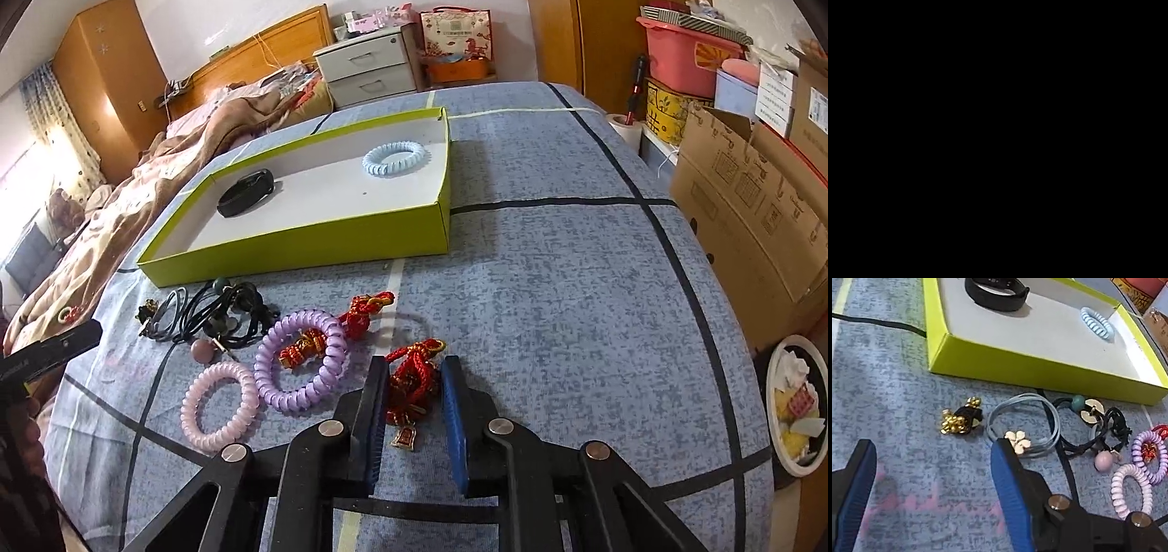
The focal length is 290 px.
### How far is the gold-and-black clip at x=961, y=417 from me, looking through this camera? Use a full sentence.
Measured from the camera, the gold-and-black clip at x=961, y=417 is 16.4cm away.

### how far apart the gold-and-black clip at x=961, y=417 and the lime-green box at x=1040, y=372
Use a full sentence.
A straight line from the gold-and-black clip at x=961, y=417 to the lime-green box at x=1040, y=372 would be 7.2cm long.

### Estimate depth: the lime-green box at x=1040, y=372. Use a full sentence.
Seen from the camera, the lime-green box at x=1040, y=372 lies at a depth of 20.4cm.

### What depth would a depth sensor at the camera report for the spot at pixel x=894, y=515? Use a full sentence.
The photo places the spot at pixel x=894, y=515 at a depth of 12.6cm.

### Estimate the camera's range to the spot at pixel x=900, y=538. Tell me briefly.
The spot at pixel x=900, y=538 sits 12.1cm from the camera.

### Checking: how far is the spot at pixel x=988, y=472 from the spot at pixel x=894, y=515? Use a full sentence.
From the spot at pixel x=988, y=472 to the spot at pixel x=894, y=515 it is 6.0cm.

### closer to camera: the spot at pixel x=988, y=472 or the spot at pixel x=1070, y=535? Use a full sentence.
Of the two, the spot at pixel x=988, y=472 and the spot at pixel x=1070, y=535, the one nearest the camera is the spot at pixel x=1070, y=535.

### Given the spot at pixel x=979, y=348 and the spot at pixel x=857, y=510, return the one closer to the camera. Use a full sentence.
Between the spot at pixel x=979, y=348 and the spot at pixel x=857, y=510, the lens is nearest to the spot at pixel x=857, y=510.

